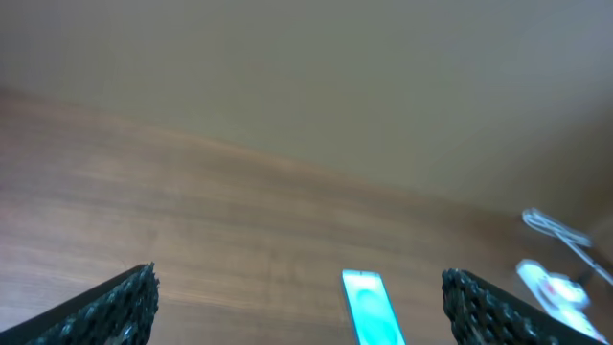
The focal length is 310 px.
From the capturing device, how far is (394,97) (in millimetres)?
637

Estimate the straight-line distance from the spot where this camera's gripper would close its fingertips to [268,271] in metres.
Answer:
0.36

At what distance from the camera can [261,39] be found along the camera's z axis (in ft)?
1.83

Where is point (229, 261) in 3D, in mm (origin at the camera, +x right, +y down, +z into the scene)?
(-107, 121, 427)

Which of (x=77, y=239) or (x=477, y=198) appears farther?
(x=477, y=198)

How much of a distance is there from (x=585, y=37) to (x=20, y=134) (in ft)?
3.35

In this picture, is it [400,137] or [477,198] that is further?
[477,198]

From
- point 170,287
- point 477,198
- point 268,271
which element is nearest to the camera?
point 170,287

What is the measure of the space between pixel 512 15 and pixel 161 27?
0.63 metres

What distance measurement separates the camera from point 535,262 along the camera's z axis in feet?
2.28

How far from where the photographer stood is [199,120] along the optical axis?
638 mm

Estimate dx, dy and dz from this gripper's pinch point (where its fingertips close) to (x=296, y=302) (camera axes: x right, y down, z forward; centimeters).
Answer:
(-1.3, 13.7, 31.5)

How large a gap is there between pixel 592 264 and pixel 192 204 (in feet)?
3.14

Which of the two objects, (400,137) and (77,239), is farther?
(400,137)

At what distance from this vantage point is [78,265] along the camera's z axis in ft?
1.15

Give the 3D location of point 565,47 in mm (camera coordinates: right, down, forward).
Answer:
(509, -248, 605)

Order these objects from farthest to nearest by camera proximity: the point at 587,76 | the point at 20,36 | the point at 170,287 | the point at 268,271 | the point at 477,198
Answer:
the point at 477,198
the point at 587,76
the point at 20,36
the point at 268,271
the point at 170,287

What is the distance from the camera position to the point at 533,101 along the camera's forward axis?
0.66 m

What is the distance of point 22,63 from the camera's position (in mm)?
554

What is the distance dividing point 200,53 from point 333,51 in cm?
24.5

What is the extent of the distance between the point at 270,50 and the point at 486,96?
455 millimetres

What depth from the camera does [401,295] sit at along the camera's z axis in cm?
48.2

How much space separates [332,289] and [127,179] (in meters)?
0.36

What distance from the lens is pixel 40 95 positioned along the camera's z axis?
1.912 feet

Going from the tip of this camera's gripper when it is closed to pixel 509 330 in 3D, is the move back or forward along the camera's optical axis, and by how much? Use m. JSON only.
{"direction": "back", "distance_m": 0.026}

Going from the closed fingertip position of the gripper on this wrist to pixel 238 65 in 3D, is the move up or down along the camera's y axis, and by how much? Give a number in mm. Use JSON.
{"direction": "up", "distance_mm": 236}

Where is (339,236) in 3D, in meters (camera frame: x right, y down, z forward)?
(0.057, 0.111, 0.547)
